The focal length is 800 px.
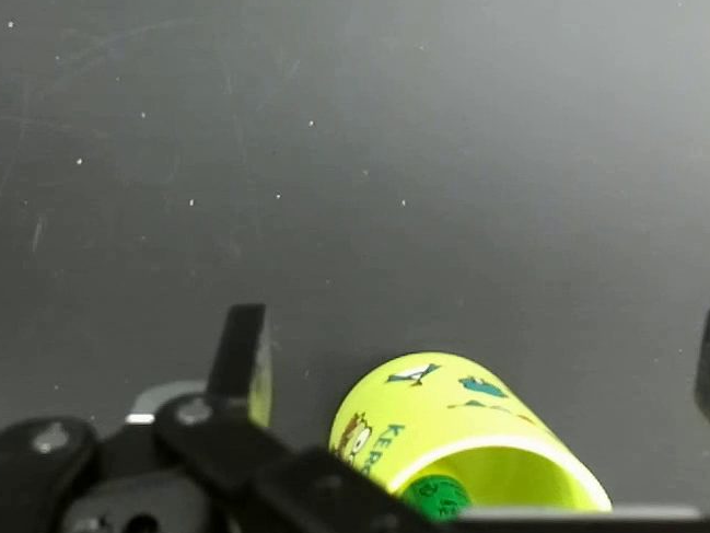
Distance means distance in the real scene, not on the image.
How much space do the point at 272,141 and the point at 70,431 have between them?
21.8 centimetres

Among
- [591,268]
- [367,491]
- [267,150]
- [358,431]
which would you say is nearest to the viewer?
[367,491]

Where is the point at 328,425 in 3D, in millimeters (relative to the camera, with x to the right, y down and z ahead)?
(-11, 67, 340)

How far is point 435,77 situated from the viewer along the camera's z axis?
1.042ft

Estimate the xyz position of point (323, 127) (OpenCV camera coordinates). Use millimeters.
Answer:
(-13, -55, 316)

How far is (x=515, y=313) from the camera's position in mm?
340

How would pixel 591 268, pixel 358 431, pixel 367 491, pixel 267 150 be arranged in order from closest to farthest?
pixel 367 491
pixel 358 431
pixel 267 150
pixel 591 268

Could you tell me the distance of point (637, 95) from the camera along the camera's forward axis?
12.93 inches

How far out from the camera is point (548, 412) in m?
0.351

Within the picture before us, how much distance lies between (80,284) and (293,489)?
0.816 feet

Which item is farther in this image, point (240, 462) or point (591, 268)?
point (591, 268)

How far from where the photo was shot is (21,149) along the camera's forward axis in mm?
305

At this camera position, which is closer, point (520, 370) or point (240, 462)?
point (240, 462)

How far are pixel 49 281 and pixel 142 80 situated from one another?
88 millimetres

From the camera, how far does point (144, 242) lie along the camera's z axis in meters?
0.317

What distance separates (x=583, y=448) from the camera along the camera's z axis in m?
0.356

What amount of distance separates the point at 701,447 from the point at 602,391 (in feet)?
0.180

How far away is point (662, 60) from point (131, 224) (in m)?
0.224

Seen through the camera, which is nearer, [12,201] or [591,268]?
[12,201]

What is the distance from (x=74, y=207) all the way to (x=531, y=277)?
0.187 metres

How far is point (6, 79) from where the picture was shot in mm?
300

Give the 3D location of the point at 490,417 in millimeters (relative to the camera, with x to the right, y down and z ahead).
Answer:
(44, 49, 261)

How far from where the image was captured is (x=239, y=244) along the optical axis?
32.2 cm
